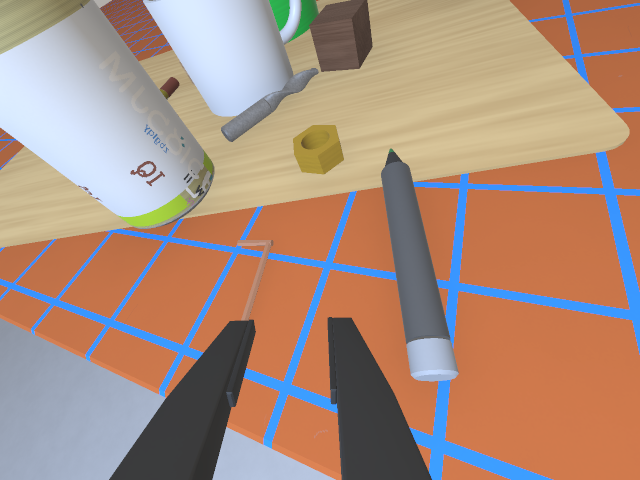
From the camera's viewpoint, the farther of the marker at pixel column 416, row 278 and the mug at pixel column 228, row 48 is the mug.
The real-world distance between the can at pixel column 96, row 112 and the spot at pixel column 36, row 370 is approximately 170.0 centimeters.
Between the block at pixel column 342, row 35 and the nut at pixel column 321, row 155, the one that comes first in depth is the nut.
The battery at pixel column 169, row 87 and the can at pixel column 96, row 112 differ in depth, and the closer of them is the can.
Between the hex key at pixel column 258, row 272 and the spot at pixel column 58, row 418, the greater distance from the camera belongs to the spot at pixel column 58, row 418.
